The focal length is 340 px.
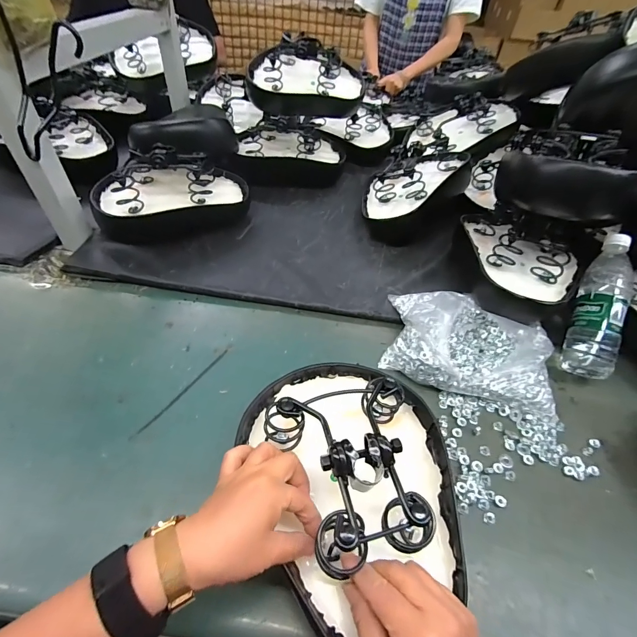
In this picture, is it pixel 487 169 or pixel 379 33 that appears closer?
pixel 487 169

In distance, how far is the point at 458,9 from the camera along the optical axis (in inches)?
45.99

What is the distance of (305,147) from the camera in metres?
0.819

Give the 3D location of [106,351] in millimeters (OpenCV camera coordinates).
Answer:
(-311, 49, 503)

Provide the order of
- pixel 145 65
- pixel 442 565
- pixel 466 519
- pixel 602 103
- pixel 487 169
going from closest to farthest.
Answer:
pixel 442 565, pixel 466 519, pixel 602 103, pixel 487 169, pixel 145 65

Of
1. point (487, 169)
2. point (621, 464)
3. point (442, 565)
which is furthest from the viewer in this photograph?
point (487, 169)

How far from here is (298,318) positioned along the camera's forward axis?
57.8cm

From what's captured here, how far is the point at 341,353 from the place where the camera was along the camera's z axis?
54.1cm

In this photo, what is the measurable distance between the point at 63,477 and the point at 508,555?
497mm

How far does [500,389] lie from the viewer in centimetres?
48.0

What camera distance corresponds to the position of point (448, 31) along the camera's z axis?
1.210m

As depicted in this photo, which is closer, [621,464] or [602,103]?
[621,464]

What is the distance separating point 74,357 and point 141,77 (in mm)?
845

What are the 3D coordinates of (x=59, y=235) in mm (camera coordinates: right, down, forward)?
(-460, -148, 610)

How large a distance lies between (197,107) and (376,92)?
0.642 m

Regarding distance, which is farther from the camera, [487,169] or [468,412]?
[487,169]

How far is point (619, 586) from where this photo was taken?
1.186ft

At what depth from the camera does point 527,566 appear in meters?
0.365

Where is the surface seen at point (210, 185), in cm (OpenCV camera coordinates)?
(-21.5, -26.4, 68.4)

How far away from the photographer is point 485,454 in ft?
1.453

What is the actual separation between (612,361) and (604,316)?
66 mm

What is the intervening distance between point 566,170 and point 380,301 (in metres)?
0.307

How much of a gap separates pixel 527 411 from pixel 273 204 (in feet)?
2.046
